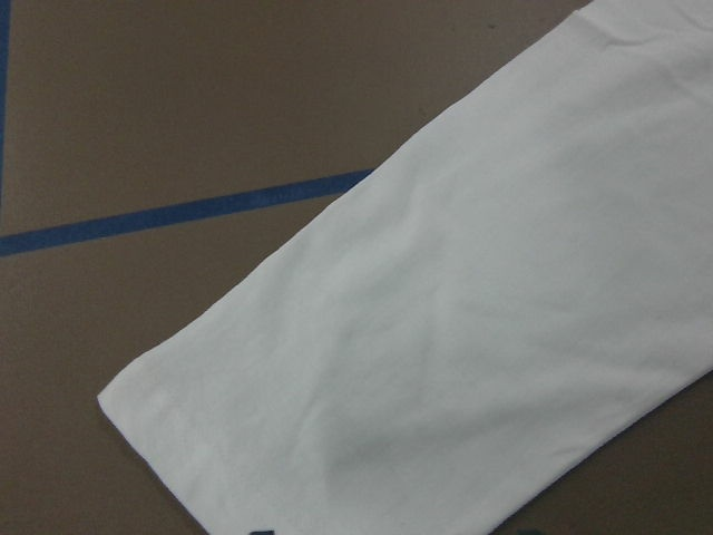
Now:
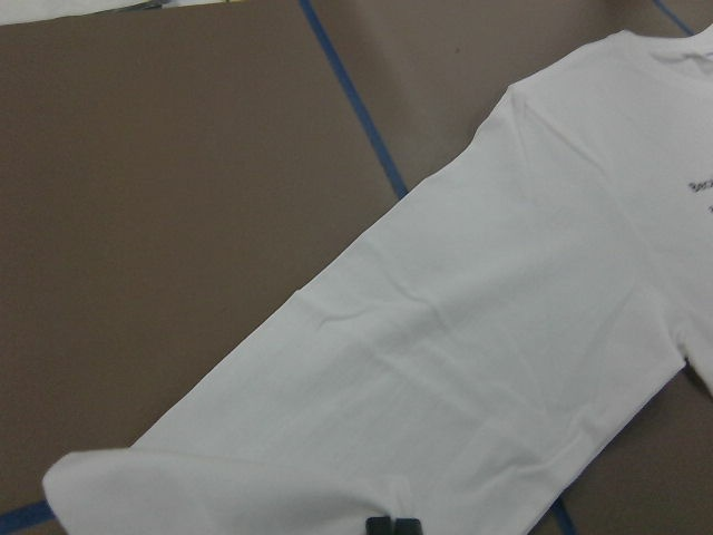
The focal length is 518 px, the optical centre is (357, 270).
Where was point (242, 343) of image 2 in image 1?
[520, 56]
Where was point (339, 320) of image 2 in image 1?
[626, 42]
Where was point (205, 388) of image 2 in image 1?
[487, 93]
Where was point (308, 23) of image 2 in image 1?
out of view
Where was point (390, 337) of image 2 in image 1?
[687, 63]
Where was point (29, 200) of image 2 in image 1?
out of view
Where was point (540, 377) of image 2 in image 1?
out of view
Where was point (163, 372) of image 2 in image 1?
[440, 75]
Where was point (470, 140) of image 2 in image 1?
out of view
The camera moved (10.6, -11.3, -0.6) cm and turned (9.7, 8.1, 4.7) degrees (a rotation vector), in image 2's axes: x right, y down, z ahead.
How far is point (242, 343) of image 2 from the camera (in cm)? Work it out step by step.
Same point in image 1: (520, 56)
Lens distortion: small
With the camera's turn undone = (520, 56) rotated by (-9.7, -8.1, -4.7) degrees = (423, 149)
Shift in y = 149 - 343 = -194 px
Pixels from centre = 149 - 270 = -121 px
Depth = (focal length * move down - pixels from centre * move ahead) / shift = (518 * (-11.3) - (-121) * (-0.6)) / (-194) = (-5853.4 - 72.6) / (-194) = -5926 / (-194) = 30.5 cm
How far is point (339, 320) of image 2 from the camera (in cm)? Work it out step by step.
Same point in image 1: (626, 42)
Lens distortion: small
With the camera's turn undone = (626, 42) rotated by (-9.7, -8.1, -4.7) degrees = (513, 134)
Shift in y = 134 - 320 = -186 px
Pixels from centre = 134 - 270 = -136 px
Depth = (focal length * move down - pixels from centre * move ahead) / shift = (518 * (-11.3) - (-136) * (-0.6)) / (-186) = (-5853.4 - 81.6) / (-186) = -5935 / (-186) = 31.9 cm
